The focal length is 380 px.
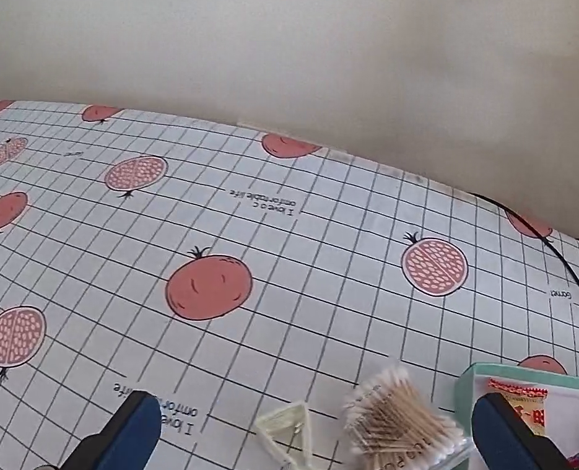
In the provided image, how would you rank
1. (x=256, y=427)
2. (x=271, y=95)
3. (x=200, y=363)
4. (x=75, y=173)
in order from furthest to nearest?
(x=271, y=95)
(x=75, y=173)
(x=200, y=363)
(x=256, y=427)

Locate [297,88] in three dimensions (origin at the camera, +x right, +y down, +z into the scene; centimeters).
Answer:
(0.9, -19.5, 48.1)

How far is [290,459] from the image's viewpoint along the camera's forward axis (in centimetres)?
21.0

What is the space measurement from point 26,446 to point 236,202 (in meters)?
0.29

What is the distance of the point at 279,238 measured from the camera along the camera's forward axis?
34.2 cm

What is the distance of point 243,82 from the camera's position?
1.642 feet

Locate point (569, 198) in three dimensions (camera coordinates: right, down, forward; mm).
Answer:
(376, -64, 415)

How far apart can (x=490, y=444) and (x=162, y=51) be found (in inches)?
23.19

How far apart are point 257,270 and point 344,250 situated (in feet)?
0.26

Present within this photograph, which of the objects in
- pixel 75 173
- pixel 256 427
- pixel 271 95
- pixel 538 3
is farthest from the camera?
pixel 271 95

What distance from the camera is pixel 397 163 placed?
0.50 m

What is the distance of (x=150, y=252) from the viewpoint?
0.33m

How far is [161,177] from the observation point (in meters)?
0.39

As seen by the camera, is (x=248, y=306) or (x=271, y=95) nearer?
(x=248, y=306)

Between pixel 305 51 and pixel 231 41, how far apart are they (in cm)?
10.2

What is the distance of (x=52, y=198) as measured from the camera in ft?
1.22

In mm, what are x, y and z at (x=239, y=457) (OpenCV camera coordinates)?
(-34, 142, 213)

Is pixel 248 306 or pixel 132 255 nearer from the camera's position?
pixel 248 306

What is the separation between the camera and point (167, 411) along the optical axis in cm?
23.2

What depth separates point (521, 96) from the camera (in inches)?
14.46

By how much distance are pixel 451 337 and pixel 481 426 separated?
0.20 m

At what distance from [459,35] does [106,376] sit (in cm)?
47.1
